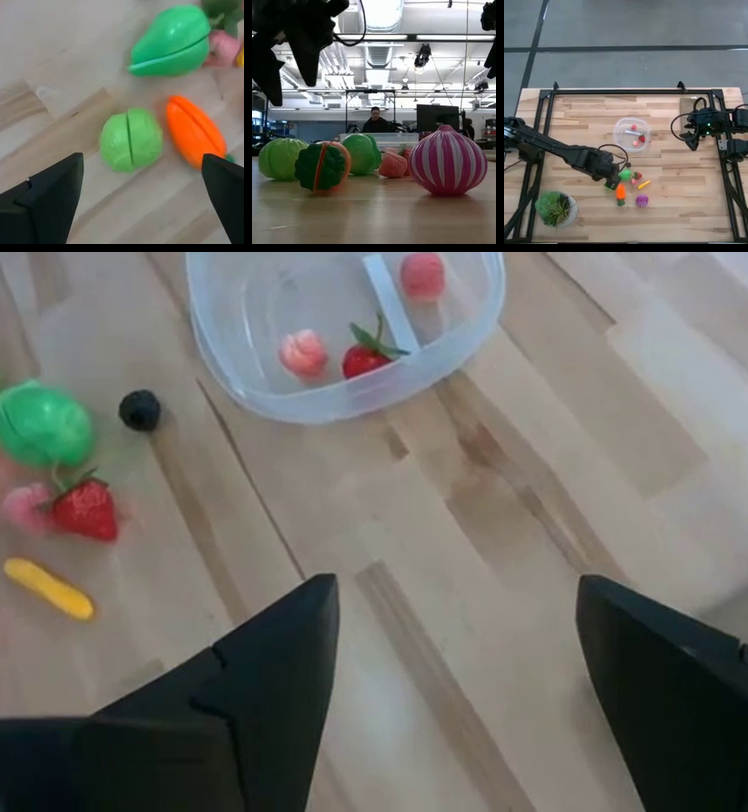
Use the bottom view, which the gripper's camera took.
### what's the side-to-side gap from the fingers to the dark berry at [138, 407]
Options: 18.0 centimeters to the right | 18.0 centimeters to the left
18.0 centimeters to the left

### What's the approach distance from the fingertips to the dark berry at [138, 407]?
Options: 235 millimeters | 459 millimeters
235 millimeters

